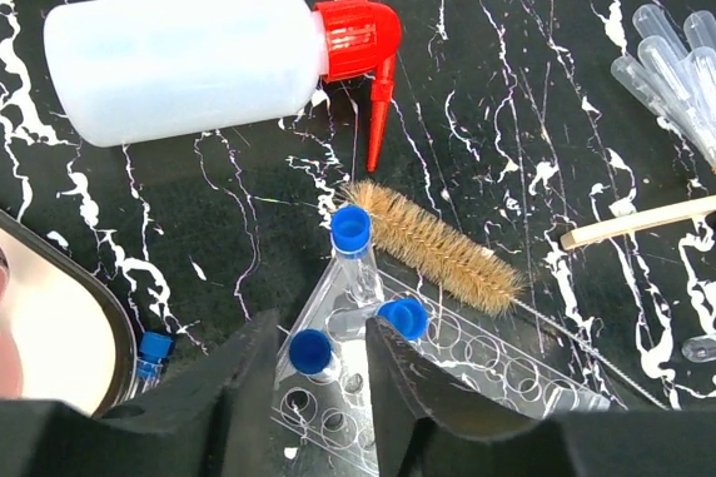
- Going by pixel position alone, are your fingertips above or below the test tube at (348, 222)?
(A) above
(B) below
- (B)
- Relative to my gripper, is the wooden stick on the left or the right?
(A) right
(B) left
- (A)
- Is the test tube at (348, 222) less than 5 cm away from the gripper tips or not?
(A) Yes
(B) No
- (A)
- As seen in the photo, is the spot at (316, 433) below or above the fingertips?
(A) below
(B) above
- (A)
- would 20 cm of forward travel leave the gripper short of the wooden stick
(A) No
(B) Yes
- (A)
